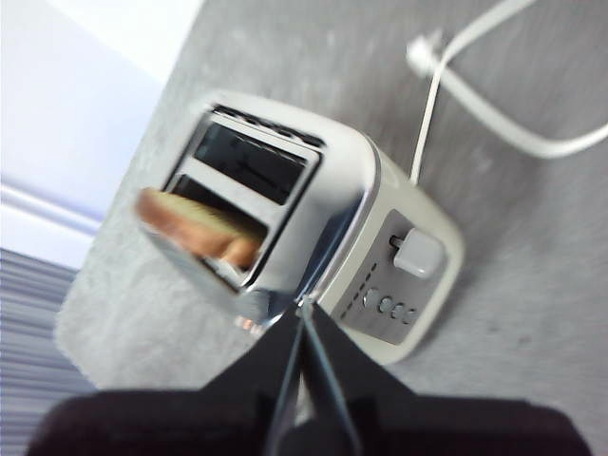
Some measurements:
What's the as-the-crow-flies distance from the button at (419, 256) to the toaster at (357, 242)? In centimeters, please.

roughly 3.9 centimeters

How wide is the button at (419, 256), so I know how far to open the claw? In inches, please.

Somewhere near 1.0 inches.

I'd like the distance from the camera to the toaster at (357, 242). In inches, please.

Depth: 10.2 inches.

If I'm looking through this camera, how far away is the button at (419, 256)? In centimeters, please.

The camera is 26.2 centimeters from the button at (419, 256).

